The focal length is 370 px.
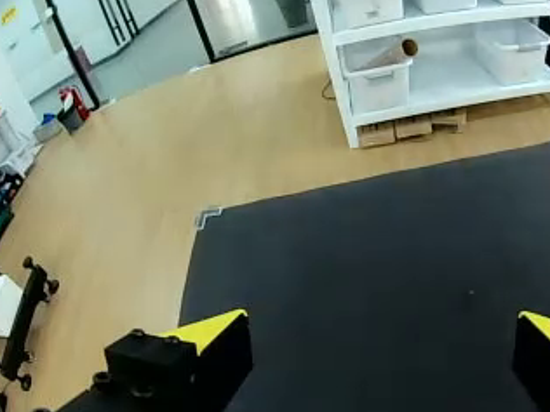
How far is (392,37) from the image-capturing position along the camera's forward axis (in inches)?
54.50

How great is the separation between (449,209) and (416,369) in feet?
0.626

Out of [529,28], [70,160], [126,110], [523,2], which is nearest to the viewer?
[523,2]

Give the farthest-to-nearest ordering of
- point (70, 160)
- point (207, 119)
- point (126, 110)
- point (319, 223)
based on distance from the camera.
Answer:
point (126, 110) → point (70, 160) → point (207, 119) → point (319, 223)

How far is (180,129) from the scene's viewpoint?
246.5 centimetres

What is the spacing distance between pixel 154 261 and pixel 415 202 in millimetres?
1483

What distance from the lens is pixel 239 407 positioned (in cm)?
31.4

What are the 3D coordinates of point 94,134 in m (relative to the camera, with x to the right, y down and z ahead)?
(-1.708, -0.600, 3.065)

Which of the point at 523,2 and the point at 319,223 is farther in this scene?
the point at 523,2

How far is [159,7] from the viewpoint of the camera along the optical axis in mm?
2884

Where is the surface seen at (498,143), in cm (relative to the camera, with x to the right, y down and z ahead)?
(96.6, -27.4, 137.1)

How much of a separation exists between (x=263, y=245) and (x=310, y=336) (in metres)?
0.137

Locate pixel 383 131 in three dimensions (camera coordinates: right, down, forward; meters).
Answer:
(0.500, -0.351, 1.630)

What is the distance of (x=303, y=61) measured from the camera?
8.515 ft

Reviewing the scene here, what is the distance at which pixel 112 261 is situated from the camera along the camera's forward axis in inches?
69.85

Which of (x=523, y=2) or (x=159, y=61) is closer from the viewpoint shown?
(x=523, y=2)

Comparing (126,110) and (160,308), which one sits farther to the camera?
(126,110)

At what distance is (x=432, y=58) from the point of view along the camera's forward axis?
1719mm

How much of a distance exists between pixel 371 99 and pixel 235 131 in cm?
92.7

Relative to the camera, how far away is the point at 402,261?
1.181ft

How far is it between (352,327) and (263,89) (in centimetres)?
232.0

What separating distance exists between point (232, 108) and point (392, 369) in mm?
2302

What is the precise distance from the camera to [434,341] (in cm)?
29.0
